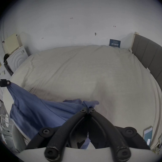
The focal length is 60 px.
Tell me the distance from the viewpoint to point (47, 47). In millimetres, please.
Approx. 961 mm
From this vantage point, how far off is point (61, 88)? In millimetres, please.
Approx. 327 mm
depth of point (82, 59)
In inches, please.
Approx. 20 in
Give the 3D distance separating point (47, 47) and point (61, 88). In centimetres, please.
Approx. 111 cm
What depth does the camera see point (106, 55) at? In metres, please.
Approx. 0.52 m
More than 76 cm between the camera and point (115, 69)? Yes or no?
No
